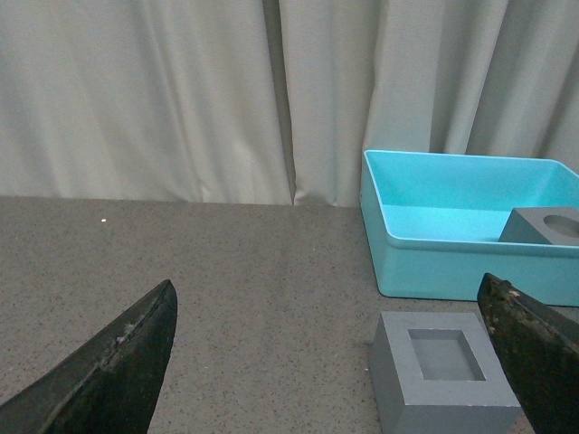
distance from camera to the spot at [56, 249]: 20.9 inches
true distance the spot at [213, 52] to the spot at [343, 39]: 7.3 inches
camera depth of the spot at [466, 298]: 18.0 inches
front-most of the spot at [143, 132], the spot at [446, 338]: the spot at [446, 338]
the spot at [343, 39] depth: 19.9 inches
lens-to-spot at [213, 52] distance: 20.4 inches
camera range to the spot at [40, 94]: 21.7 inches
